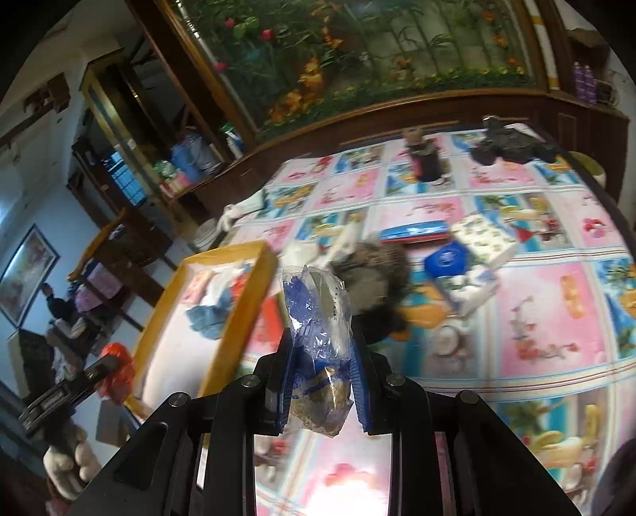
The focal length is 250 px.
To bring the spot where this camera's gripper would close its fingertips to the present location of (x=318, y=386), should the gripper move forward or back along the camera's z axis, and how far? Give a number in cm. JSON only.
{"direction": "back", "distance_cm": 3.6}

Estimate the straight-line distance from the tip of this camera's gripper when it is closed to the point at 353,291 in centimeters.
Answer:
9.1

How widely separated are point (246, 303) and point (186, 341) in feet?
0.481

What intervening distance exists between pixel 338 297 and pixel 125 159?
261.3 cm

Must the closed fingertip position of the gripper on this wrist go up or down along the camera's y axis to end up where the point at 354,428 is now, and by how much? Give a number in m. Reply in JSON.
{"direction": "down", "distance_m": 0.099}

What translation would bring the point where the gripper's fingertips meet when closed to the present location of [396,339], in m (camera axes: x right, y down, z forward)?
(0.070, 0.029, 0.093)

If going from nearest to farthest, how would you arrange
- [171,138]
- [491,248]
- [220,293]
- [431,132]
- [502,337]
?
[502,337] < [491,248] < [220,293] < [431,132] < [171,138]

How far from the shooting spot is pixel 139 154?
1.495 metres

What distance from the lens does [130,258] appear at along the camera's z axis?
0.882 metres

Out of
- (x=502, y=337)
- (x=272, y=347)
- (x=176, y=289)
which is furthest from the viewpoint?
(x=176, y=289)

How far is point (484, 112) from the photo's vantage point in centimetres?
78.9

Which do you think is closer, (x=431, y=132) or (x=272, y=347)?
(x=272, y=347)

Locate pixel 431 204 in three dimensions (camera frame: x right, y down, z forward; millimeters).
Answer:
(163, -101, 328)

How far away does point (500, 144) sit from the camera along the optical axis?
311 millimetres

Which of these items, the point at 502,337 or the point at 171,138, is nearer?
the point at 502,337

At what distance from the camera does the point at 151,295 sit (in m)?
0.935

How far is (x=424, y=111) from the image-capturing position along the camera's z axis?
917 mm

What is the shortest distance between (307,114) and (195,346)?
1.313 m

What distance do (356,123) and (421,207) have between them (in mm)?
1005

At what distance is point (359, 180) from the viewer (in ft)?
1.522

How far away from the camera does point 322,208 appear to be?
445mm

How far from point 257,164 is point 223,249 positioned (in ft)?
4.126

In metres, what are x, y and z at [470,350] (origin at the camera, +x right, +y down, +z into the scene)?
(0.132, 0.069, 0.180)

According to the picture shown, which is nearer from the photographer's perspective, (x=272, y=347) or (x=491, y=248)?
(x=491, y=248)

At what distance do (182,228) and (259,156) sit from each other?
123.9 centimetres

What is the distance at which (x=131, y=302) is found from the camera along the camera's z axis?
8.604 ft

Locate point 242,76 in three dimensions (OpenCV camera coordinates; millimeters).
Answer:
(-478, -1172, 1056)
